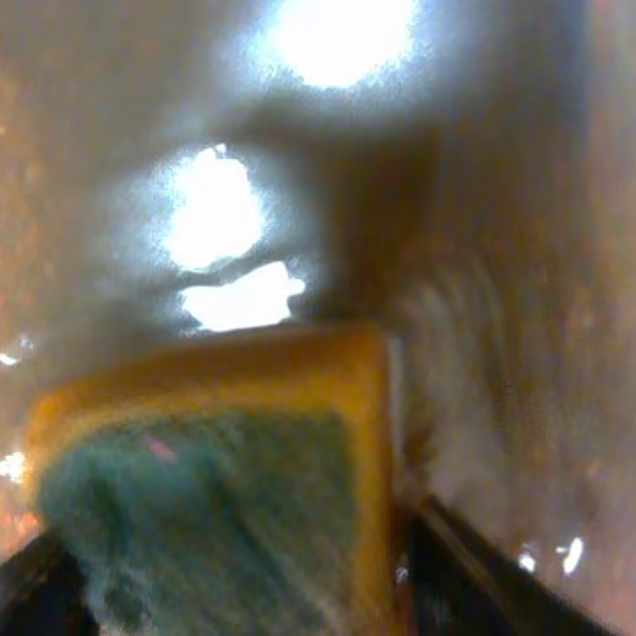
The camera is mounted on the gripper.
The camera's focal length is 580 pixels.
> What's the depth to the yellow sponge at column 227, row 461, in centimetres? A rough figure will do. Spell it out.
seven centimetres
